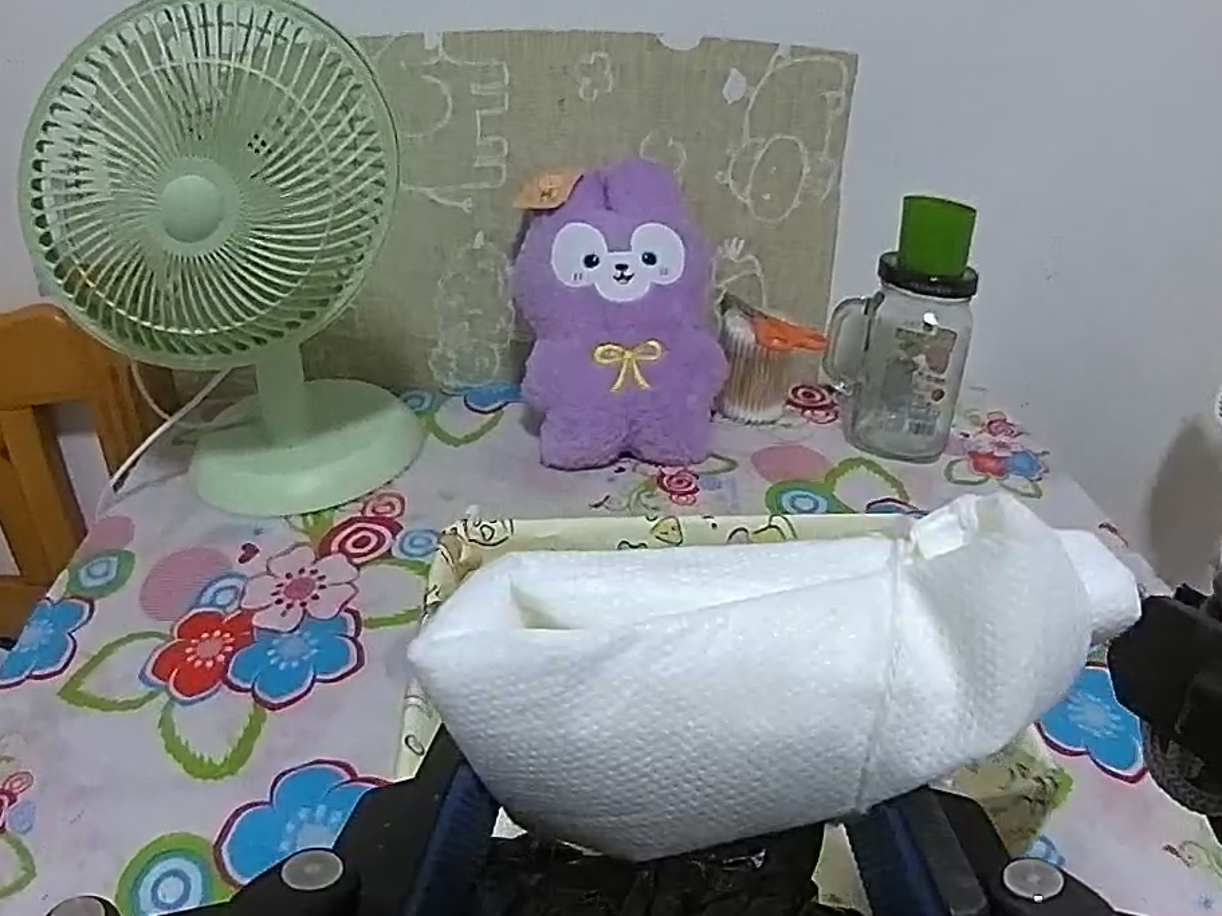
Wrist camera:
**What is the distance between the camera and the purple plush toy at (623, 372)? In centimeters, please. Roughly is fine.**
Around 54 cm.

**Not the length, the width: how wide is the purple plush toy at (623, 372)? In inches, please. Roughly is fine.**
Roughly 5 in.

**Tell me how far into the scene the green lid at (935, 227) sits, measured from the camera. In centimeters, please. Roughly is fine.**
Estimated at 51 cm.

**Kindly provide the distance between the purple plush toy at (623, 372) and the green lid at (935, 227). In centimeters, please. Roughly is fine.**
That's roughly 23 cm.

